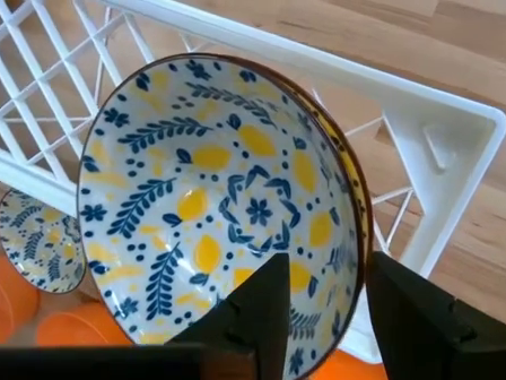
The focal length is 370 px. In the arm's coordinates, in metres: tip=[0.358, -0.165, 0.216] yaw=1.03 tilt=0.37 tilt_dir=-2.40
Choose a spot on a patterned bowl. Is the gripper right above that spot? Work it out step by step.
Patterned bowl: at (214, 190)
Going straight down, the gripper lands at: (348, 246)
Gap right in the image ≈ -0.072 m
Gap up in the image ≈ 0.007 m
Image right, in the arm's axes = (cos(yaw), sin(yaw)) = (cos(1.03), sin(1.03)) = (0.515, 0.857)
Image up, in the arm's axes = (-sin(yaw), cos(yaw)) = (-0.857, 0.515)
Move = gap right × image right + gap up × image up = -0.072 × (0.515, 0.857) + 0.007 × (-0.857, 0.515) = (-0.043, -0.058) m
Goal = tip + move = (0.358, -0.165) + (-0.043, -0.058) = (0.315, -0.223) m
Length of the move = √((-0.043)² + (-0.058)²) = 0.072 m
Lined up (within 0.02 m)? 0.072 ≥ 0.02, so no
